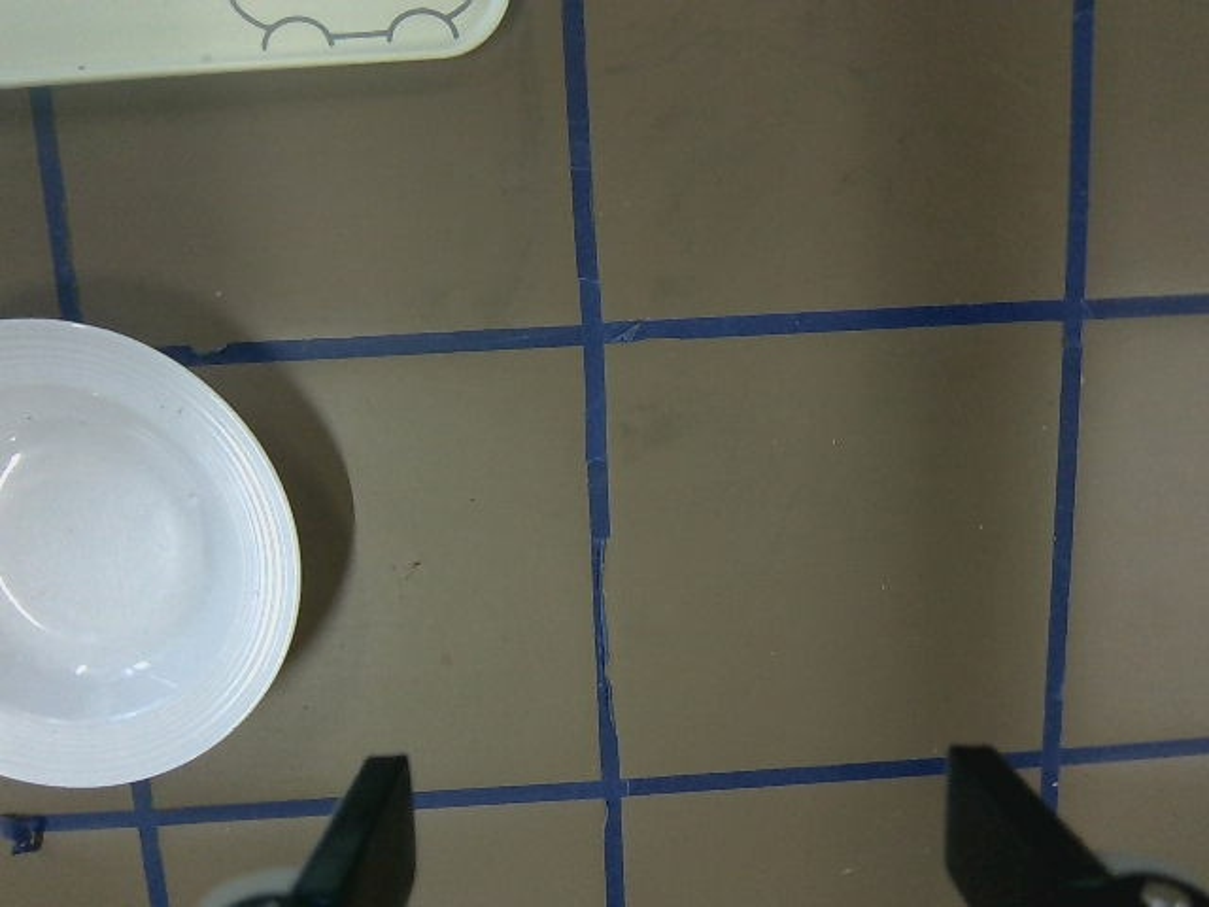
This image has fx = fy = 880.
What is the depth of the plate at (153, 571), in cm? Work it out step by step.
Physical span: about 20.6 cm
Opposite edges: (150, 348), (150, 775)
Span in the image = 775 - 348 = 427 px
Depth = focal length * physical span / span in the image = 880 * 20.6 / 427 = 42.5 cm
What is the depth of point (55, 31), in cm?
38.9
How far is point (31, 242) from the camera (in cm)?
40.7
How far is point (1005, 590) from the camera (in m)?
0.455
